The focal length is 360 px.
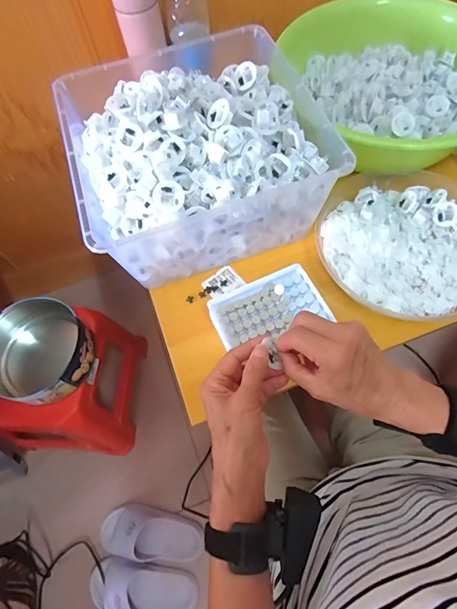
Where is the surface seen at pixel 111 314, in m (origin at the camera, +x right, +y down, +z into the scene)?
(-0.355, 0.031, 1.090)

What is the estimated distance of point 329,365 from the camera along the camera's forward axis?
295mm

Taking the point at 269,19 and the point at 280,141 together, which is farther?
the point at 269,19

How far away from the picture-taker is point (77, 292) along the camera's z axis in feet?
3.365

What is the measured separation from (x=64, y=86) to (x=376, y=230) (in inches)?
18.20

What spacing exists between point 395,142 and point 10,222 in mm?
807

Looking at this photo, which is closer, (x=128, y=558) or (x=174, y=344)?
(x=174, y=344)

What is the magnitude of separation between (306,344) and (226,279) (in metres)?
0.219

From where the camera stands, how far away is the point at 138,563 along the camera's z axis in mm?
769

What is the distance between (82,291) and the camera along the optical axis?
3.381ft

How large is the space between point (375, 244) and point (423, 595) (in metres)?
0.378

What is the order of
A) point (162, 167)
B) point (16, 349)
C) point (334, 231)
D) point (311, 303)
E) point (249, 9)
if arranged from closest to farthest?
point (162, 167) < point (311, 303) < point (334, 231) < point (249, 9) < point (16, 349)

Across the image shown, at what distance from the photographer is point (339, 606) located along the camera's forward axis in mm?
219

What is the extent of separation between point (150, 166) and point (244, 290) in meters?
0.183

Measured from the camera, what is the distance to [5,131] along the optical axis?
64.8 centimetres

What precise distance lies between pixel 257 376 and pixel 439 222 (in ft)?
1.225

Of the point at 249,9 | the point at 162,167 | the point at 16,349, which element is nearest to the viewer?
the point at 162,167

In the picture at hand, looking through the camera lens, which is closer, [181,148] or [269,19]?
[181,148]

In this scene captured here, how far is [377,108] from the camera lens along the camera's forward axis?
0.527 m

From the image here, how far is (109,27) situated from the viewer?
0.571 m

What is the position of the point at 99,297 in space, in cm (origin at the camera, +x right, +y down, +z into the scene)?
(-37.9, -1.9, 105.9)

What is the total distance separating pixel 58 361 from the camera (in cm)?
78.6

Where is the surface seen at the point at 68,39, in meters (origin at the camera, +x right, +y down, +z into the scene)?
(-0.249, -0.412, 0.562)
